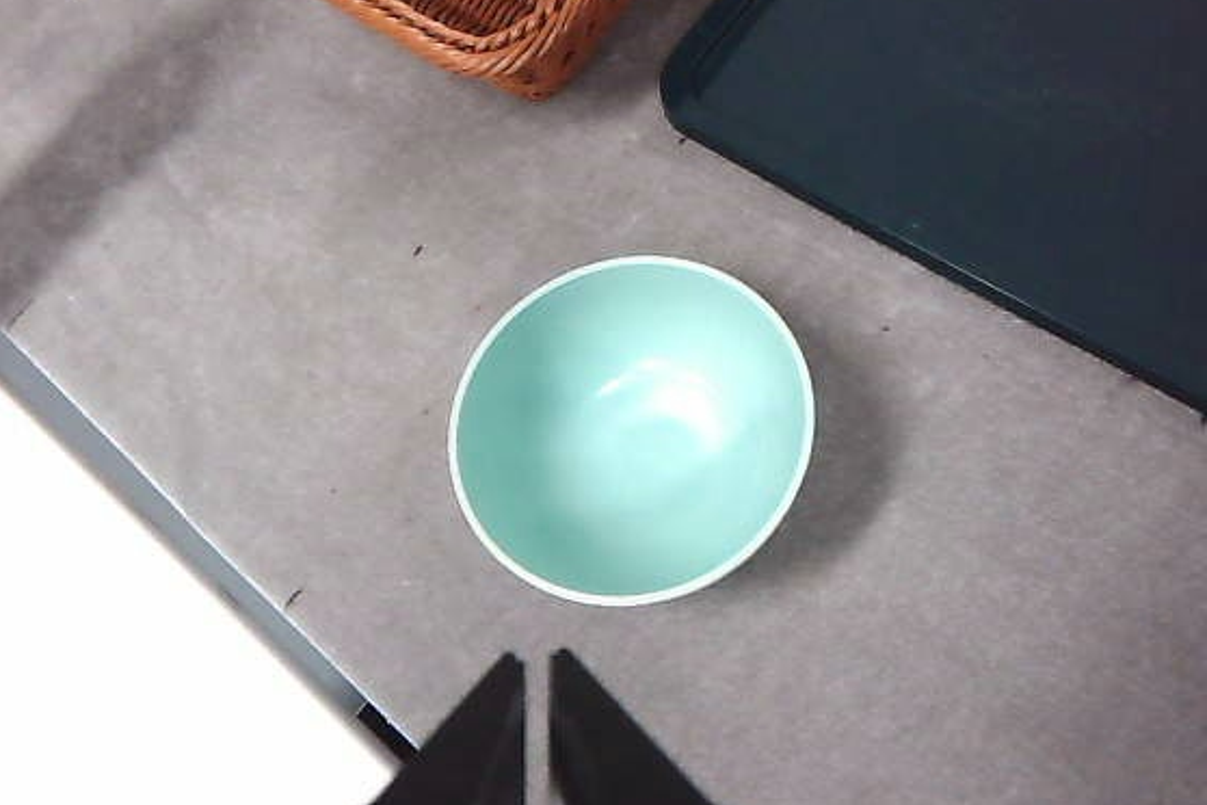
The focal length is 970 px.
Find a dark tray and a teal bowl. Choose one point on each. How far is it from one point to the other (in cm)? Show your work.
Dark tray: pixel (987, 100), depth ≈ 37.0 cm
Teal bowl: pixel (632, 425), depth ≈ 37.1 cm
Offset in the image plane ≈ 18.1 cm
Depth offset = 37.1 - 37.0 = 0.1 cm
Distance = √(offset in the image plane² + depth offset²) = √(18.1² + 0.1²) = 18.1 cm
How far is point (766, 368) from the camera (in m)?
0.325
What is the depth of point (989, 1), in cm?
38.3
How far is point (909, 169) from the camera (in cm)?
37.0
